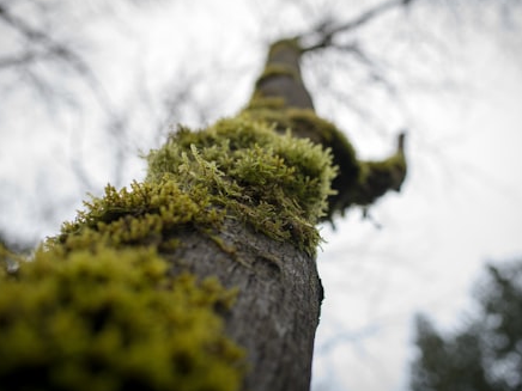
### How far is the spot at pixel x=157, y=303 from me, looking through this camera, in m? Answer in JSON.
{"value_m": 0.156}

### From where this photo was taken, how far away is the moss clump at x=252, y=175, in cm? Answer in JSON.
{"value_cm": 27.0}

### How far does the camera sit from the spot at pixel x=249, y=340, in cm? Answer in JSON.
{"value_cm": 17.3}

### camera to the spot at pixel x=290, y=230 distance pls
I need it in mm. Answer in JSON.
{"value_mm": 254}

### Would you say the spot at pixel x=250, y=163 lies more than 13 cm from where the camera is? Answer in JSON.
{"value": true}

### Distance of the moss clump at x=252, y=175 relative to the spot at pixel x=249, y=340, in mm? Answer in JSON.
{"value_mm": 127}

